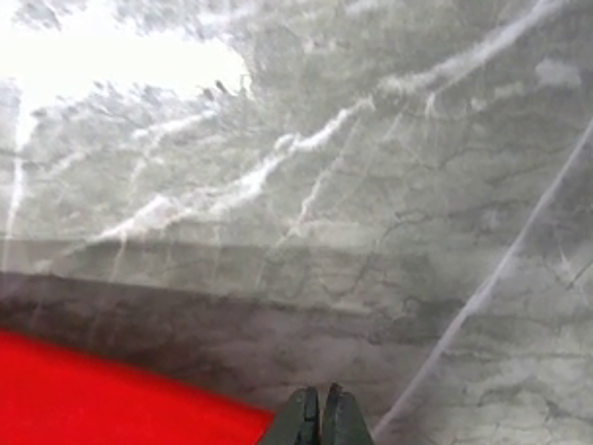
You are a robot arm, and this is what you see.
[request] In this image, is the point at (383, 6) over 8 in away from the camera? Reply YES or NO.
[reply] NO
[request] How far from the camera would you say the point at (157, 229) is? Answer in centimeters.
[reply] 17.9 cm
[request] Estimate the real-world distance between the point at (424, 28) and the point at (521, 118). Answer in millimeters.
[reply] 27 mm
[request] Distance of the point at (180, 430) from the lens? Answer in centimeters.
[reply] 20.3 cm
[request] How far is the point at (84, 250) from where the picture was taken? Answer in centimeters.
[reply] 18.4 cm
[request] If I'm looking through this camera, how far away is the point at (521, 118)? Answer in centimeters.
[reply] 15.4 cm
